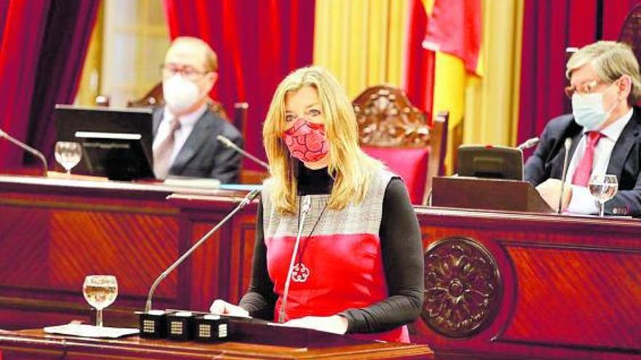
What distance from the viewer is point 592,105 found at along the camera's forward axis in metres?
11.0

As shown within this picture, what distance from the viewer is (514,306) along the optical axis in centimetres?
935

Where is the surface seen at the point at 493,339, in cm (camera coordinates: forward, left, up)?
(936, -61, -56)

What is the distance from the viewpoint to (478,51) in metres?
13.3

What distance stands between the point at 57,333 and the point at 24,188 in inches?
205

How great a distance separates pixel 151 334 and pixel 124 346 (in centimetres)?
17

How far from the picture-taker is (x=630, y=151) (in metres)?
10.7

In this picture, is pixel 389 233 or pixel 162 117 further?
pixel 162 117

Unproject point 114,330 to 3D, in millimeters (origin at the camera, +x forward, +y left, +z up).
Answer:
(5949, 461, -338)

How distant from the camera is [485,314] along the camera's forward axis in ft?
30.9

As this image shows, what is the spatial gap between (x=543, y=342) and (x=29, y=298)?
261cm

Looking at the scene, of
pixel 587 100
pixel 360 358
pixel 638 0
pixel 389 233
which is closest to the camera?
pixel 360 358

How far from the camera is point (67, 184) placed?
430 inches

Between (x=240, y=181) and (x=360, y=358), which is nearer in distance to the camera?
(x=360, y=358)

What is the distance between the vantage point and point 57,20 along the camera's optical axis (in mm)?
15305

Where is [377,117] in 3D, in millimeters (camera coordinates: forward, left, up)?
(12594, -271, 297)

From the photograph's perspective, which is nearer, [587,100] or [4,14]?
[587,100]

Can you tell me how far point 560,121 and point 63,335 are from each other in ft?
19.6

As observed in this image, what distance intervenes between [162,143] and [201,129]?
244 millimetres

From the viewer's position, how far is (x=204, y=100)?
525 inches

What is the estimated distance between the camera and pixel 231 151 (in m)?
12.9

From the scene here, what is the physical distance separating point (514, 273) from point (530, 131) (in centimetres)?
424

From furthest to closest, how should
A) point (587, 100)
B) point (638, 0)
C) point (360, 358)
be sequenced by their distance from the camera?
point (638, 0) > point (587, 100) > point (360, 358)
